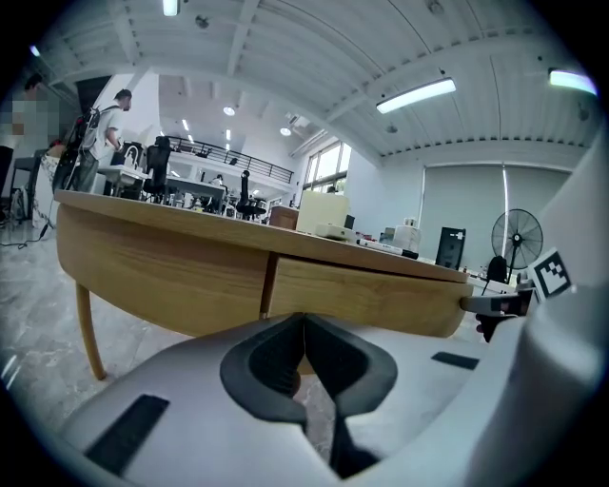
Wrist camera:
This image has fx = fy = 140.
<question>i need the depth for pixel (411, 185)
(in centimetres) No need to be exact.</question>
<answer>272 centimetres.</answer>
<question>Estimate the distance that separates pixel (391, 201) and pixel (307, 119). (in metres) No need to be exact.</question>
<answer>2.63 metres.</answer>
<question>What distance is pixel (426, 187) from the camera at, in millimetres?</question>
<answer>2534 millimetres.</answer>
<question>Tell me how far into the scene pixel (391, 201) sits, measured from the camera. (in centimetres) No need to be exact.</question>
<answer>313 centimetres.</answer>
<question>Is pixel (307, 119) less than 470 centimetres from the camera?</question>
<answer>Yes.</answer>
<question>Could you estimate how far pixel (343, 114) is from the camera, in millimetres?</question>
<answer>2249 millimetres.</answer>
